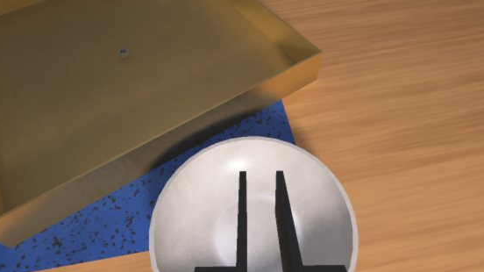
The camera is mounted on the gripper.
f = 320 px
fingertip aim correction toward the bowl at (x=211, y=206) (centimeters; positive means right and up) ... -3.2, -6.7
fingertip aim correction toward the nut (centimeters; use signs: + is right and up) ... -13.7, 2.1
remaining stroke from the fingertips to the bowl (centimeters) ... 7.9
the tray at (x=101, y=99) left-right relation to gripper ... left
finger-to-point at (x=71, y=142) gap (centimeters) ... 21.2
